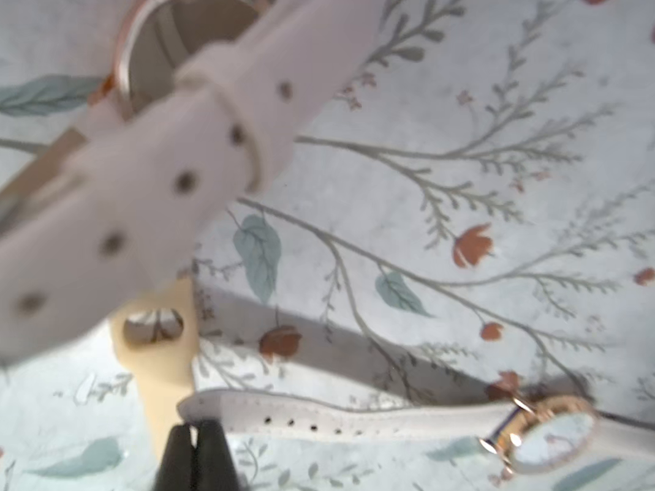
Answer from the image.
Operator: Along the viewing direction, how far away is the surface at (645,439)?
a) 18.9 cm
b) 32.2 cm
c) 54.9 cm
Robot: a
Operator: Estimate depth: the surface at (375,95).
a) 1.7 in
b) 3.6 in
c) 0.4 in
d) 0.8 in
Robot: b
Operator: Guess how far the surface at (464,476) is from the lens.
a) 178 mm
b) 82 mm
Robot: a
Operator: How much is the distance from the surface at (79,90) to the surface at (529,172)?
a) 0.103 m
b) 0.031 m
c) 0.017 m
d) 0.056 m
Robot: a
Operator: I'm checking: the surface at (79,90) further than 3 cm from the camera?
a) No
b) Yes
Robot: b
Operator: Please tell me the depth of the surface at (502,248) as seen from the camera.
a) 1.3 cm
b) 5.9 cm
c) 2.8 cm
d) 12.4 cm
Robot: d
